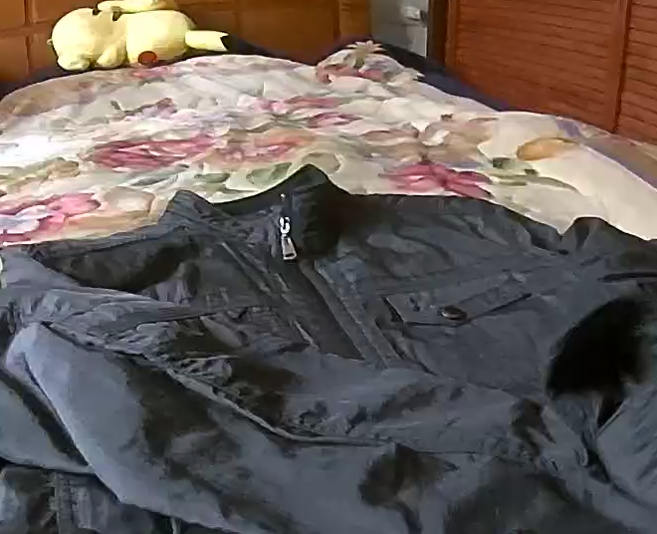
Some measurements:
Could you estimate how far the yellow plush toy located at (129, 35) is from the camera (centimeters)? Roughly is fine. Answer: 149 centimetres
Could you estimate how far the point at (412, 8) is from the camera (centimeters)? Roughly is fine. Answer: 200 centimetres
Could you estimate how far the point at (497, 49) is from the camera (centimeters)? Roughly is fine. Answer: 145 centimetres
